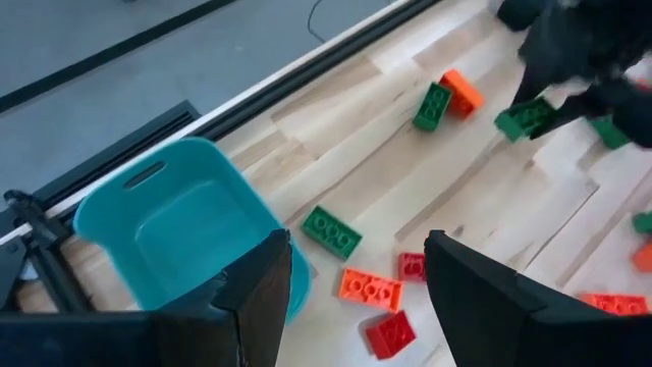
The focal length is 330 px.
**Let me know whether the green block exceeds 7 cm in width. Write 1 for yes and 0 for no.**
0

